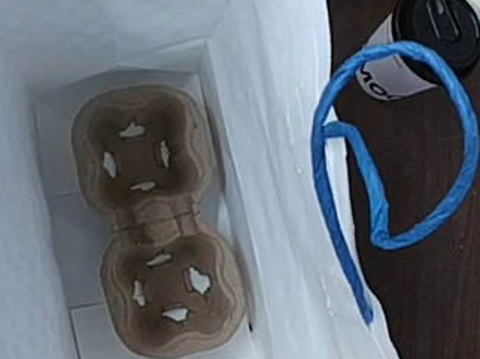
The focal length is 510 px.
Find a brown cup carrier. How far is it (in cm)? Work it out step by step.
Location: (155, 219)
Opposite edges: (128, 86), (186, 355)
Apparent size = √((186 - 128)² + (355 - 86)²) = 275 px
Real size ≈ 22.0 cm
Distance from the camera = focal length × real size / apparent size = 510 × 22.0 / 275 = 40.8 cm
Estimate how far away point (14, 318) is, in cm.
20.9
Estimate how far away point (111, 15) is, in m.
0.301
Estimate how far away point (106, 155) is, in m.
0.425
